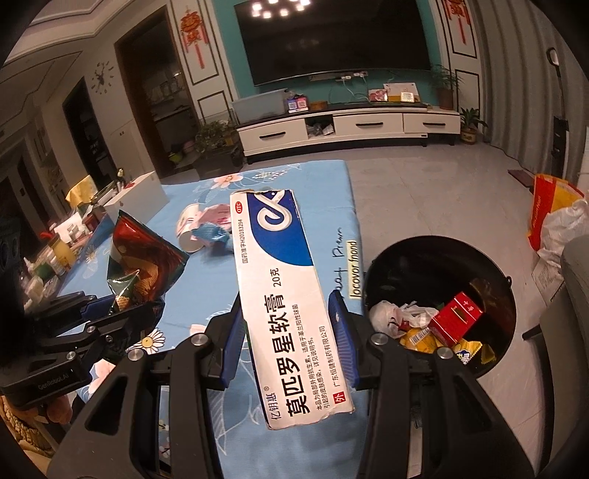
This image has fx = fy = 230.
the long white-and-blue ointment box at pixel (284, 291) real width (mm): 40
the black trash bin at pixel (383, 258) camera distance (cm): 30
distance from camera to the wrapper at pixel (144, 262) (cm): 13
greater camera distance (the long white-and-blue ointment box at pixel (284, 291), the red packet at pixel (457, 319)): red packet
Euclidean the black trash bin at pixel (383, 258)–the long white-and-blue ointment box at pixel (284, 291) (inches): 9
